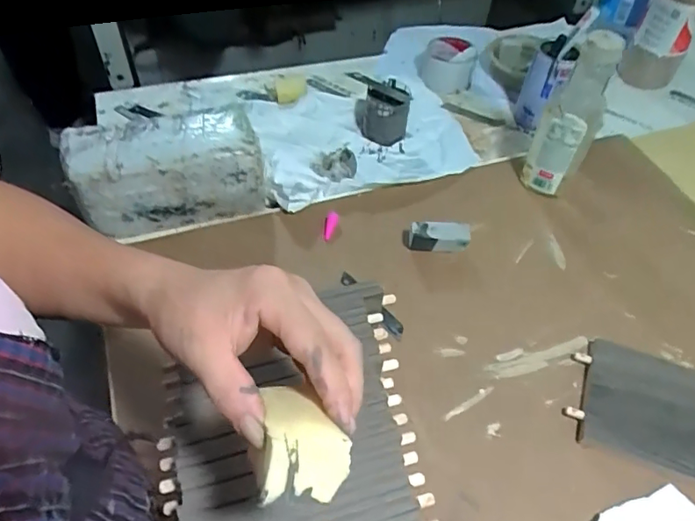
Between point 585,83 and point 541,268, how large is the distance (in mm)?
215

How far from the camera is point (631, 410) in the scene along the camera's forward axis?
0.51m

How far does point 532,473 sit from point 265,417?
1.087 ft

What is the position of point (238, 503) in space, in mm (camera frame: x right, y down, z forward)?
(-71, 158, 347)

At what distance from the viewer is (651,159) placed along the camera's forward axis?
70.8 centimetres

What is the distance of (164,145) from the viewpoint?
0.61m

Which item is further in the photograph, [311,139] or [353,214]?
[311,139]

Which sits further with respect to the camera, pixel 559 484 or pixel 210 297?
pixel 559 484

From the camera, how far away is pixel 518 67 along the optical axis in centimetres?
91.5

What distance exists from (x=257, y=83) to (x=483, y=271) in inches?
19.76

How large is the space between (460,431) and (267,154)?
429 millimetres

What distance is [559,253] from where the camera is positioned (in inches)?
24.67

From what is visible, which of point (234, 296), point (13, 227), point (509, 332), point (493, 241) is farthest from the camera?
point (493, 241)

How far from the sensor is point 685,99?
3.025ft

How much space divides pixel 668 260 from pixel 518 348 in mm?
305

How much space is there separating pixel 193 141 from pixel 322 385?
44.2cm

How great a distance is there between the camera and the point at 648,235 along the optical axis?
2.366ft

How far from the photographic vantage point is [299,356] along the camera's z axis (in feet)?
0.88

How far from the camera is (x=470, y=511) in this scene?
0.46m

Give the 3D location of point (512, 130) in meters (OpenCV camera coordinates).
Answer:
(0.242, -0.192, 0.787)

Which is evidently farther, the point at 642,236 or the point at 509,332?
the point at 642,236

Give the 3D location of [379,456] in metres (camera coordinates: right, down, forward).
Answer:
(0.022, 0.137, 0.373)

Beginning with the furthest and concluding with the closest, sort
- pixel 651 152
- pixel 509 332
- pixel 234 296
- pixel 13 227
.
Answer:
1. pixel 651 152
2. pixel 509 332
3. pixel 13 227
4. pixel 234 296
